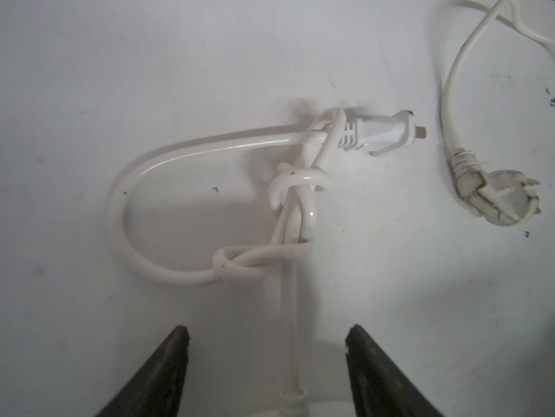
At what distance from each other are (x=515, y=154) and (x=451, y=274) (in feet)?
0.420

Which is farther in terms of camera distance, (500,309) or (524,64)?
(524,64)

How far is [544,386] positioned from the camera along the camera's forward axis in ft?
0.491

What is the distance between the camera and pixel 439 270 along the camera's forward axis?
14.5 cm

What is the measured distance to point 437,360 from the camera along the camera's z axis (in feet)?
0.431

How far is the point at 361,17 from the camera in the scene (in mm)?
180

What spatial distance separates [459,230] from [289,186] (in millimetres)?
130

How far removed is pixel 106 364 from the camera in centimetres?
8.7

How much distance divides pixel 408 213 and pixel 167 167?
14.0 centimetres

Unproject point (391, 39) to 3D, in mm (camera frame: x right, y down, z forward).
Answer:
(89, -124, 184)

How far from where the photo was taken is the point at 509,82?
223 mm

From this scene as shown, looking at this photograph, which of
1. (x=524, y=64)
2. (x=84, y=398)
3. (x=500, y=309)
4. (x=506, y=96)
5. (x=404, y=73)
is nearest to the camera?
(x=84, y=398)

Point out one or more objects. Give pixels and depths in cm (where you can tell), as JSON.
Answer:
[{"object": "dirty three-prong plug", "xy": [497, 196], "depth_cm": 14.9}, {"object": "white two-prong plug", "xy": [381, 136], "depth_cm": 12.6}, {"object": "knotted white cord", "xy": [291, 223]}]

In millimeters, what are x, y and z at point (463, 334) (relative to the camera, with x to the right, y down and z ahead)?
(106, 67, 140)

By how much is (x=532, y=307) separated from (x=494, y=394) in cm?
6.4

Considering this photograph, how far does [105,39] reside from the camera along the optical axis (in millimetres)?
115

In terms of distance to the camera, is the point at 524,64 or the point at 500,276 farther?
the point at 524,64

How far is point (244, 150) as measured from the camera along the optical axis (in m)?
0.123
